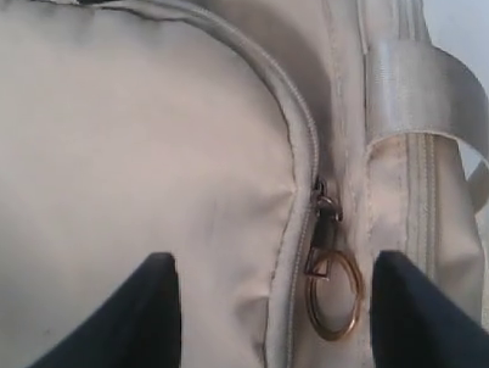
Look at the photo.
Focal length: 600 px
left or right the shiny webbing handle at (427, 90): right
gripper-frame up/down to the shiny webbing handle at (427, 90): 0.015 m up
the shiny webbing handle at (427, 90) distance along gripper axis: 0.095 m
